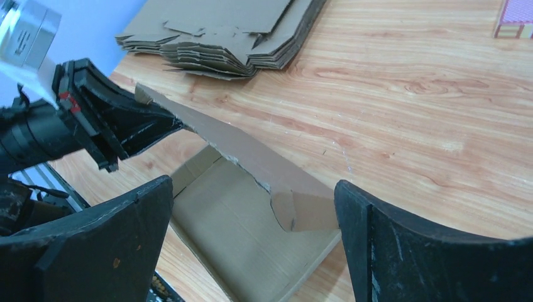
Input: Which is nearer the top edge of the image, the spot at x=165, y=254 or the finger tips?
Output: the finger tips
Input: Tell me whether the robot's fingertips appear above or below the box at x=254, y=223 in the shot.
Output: above
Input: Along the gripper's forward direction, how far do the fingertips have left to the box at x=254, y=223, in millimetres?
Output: 62 mm
